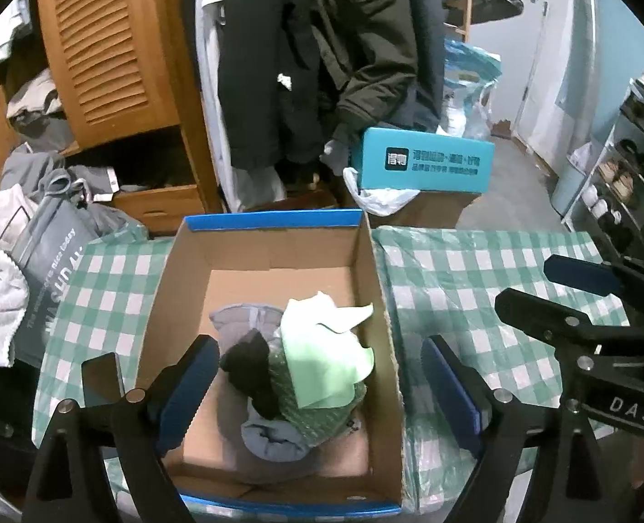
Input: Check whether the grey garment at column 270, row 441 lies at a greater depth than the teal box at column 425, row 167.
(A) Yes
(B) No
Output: (B)
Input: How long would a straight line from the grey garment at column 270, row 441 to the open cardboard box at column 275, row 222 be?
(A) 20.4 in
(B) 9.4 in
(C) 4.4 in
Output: (B)
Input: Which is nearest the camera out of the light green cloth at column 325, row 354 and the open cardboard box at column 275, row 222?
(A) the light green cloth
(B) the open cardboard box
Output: (A)
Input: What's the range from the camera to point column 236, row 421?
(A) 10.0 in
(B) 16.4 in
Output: (A)
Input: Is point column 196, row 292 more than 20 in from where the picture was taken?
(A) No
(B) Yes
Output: (A)
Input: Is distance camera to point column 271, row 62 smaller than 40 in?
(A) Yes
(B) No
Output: (A)
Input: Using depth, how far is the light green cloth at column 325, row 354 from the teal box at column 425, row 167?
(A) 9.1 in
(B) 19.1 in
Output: (B)
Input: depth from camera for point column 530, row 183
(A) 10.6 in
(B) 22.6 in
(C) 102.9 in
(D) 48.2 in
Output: (D)
